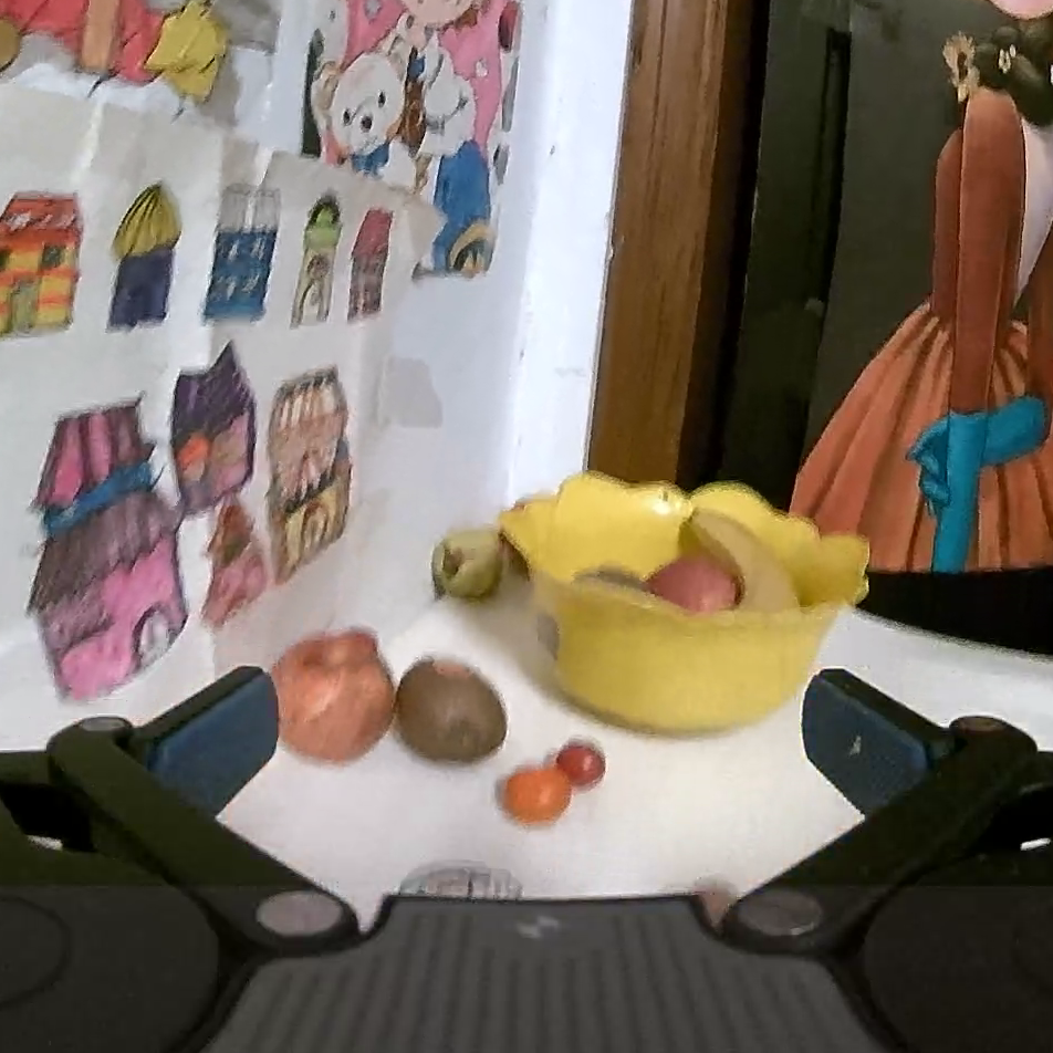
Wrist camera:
**Question:** Assuming they are the same real size, which would fill less of this camera's frame, the kiwi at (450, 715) or the painted girl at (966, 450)?
**Answer:** The painted girl

**Question:** Which direction, right or left in the image, do you nudge the painted girl to move it nearer the kiwi?
**Answer:** Left

**Question:** Relative to the painted girl, does the kiwi belong to the foreground or the background of the shot?
**Answer:** The foreground

**Question:** If a slot were just wide enough for the yellow bowl at (640, 659) to pass through, could the kiwi pass through it too?
**Answer:** Yes

**Question:** With the yellow bowl at (640, 659) in the right hand and the kiwi in the left, each pinched across its width, which hand has the larger gap between its fingers, left arm or right arm?
**Answer:** Right arm

**Question:** Scanning the photo from its right edge to its left, does the centre come before or after the painted girl?
**Answer:** After

